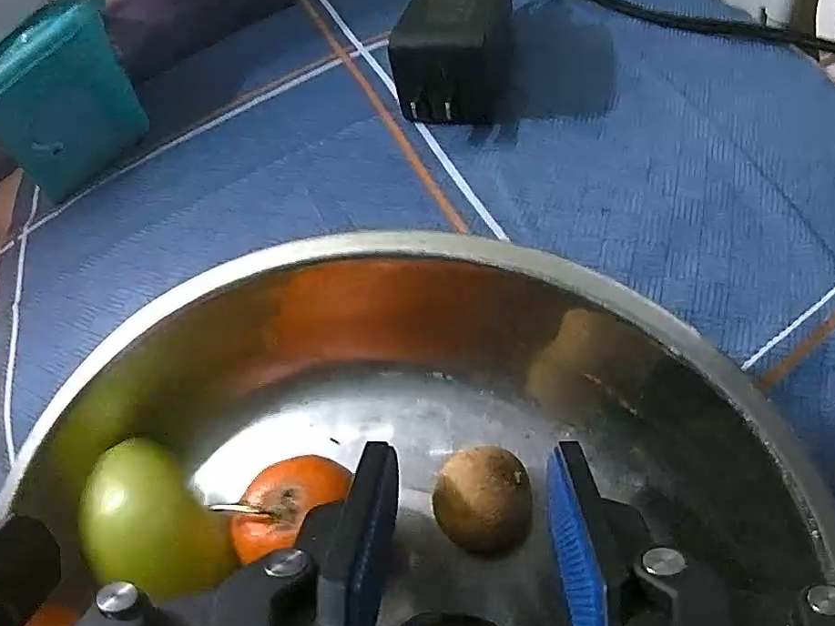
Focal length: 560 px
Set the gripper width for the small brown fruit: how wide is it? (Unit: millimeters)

24

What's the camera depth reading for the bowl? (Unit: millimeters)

141

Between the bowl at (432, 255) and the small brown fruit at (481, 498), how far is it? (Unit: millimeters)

61

